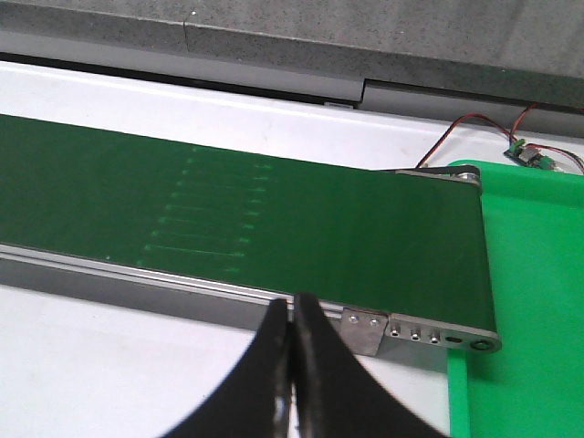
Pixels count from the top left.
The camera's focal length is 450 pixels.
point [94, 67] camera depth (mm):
628
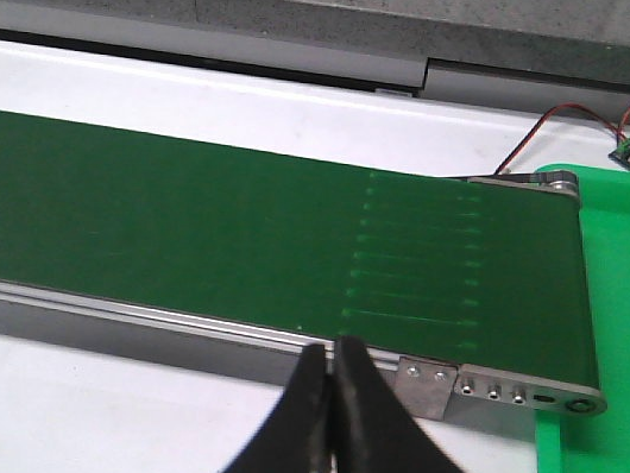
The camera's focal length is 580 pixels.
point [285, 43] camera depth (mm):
582
